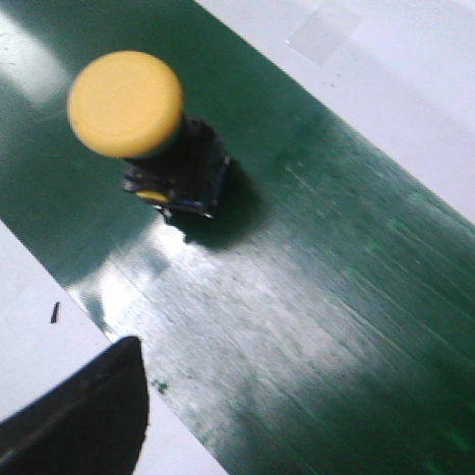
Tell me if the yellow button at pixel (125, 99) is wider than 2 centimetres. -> yes
